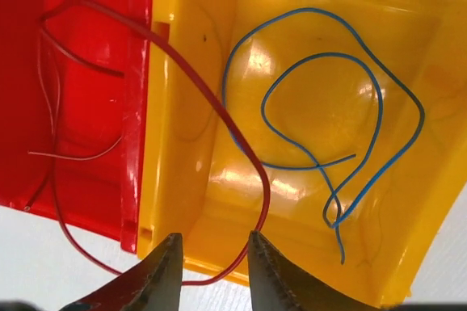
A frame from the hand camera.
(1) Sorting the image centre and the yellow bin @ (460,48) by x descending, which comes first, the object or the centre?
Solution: the object
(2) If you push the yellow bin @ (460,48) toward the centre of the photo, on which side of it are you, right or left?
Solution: right
